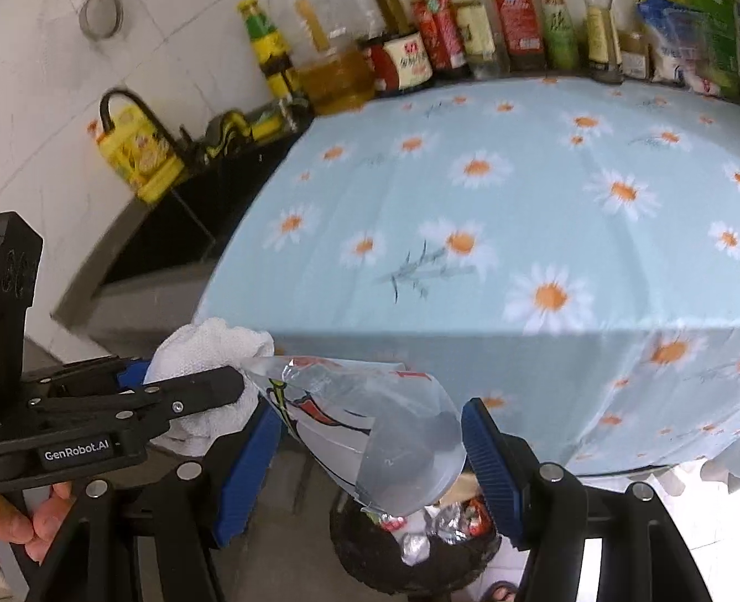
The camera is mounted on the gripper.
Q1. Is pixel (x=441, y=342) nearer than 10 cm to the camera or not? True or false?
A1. false

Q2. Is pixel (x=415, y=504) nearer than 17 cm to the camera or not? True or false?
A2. true

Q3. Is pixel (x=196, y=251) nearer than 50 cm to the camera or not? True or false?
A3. false

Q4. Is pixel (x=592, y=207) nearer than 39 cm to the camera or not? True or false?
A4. true

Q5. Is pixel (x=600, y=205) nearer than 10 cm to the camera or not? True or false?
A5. false

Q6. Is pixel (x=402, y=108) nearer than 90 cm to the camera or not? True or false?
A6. true

